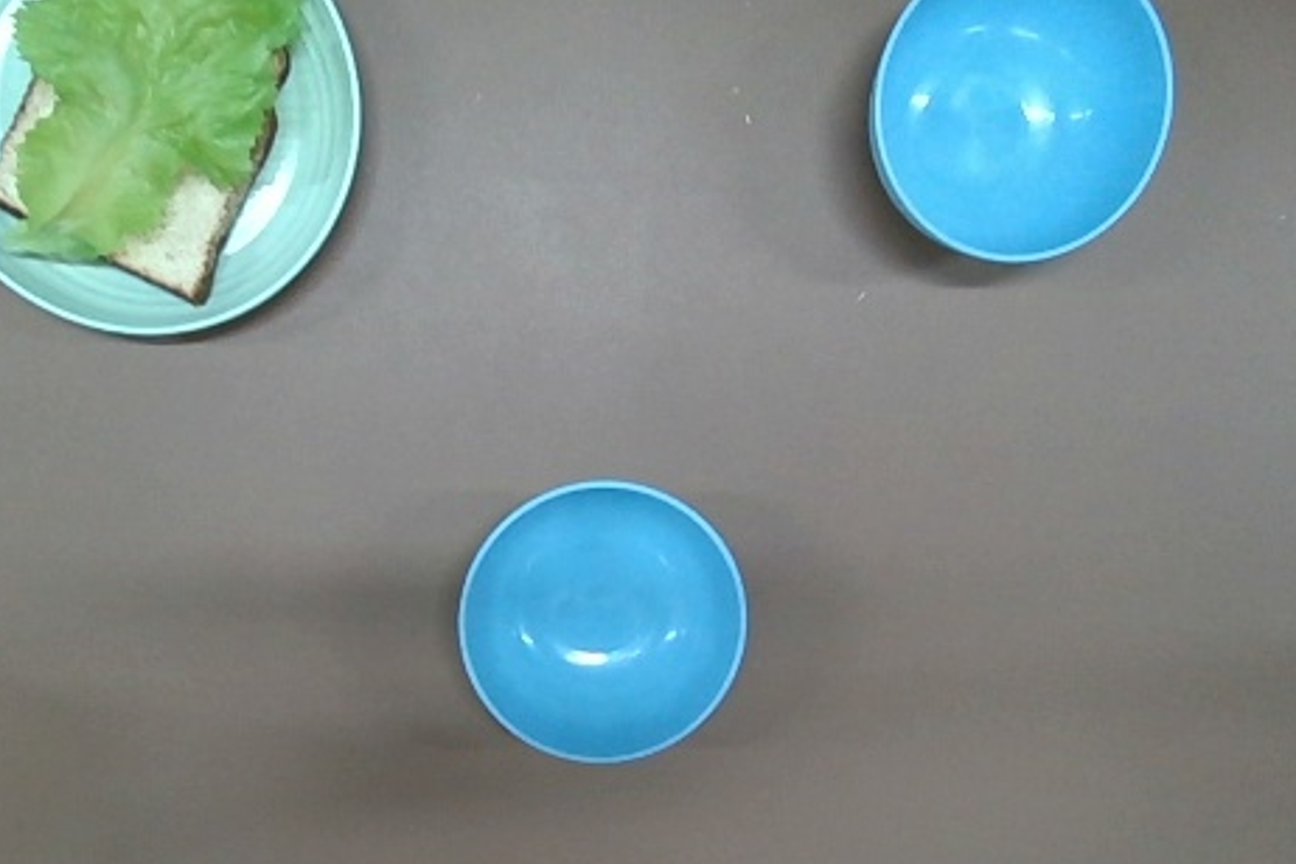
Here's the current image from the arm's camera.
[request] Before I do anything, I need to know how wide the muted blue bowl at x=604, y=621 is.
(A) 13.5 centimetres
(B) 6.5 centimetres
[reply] A
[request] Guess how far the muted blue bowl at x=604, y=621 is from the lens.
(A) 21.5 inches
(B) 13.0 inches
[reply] A
